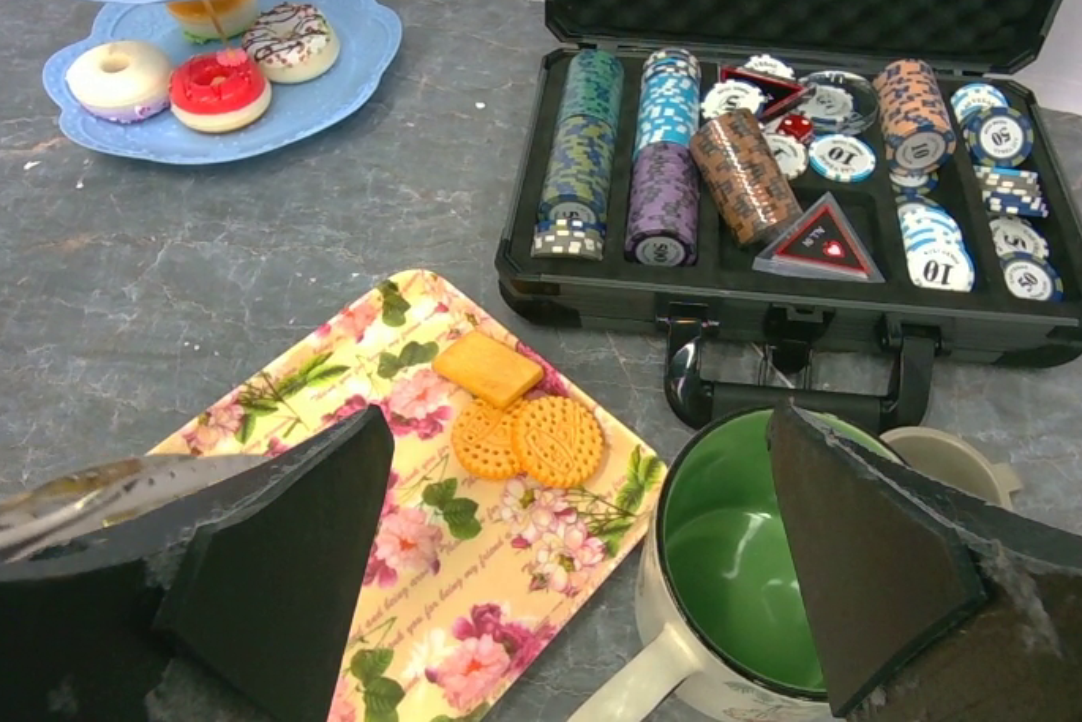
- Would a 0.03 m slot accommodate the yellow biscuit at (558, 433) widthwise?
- no
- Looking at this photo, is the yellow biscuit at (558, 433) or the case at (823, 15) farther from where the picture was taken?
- the case
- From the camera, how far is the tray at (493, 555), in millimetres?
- 332 mm
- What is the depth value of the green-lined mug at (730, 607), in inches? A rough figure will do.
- 13 in
